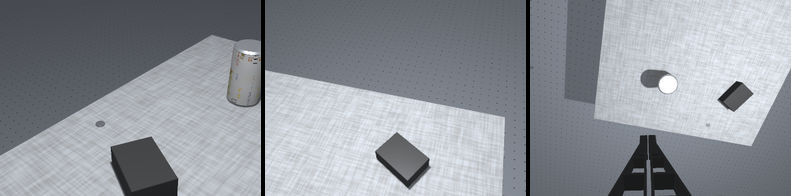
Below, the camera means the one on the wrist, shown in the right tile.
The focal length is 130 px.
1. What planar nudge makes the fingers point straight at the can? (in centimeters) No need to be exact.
6 cm to the right; 1 cm up
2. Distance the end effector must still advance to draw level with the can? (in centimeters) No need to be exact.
29 cm
